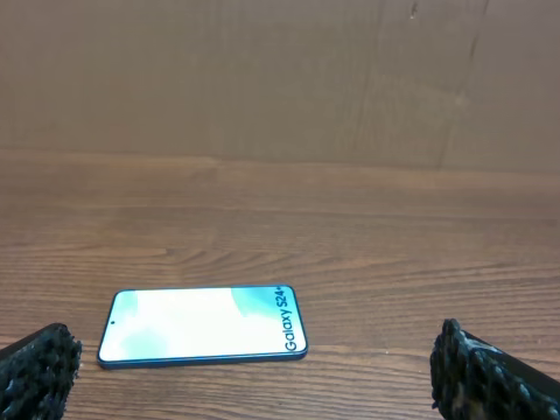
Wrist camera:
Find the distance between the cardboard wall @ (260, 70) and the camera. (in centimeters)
55.3 centimeters
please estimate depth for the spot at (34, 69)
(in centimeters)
53.1 centimeters
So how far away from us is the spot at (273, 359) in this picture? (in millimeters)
285 millimeters
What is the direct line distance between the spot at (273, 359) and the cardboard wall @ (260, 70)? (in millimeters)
416 millimeters
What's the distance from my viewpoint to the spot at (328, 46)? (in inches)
21.4 inches
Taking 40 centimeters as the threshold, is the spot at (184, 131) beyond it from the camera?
yes
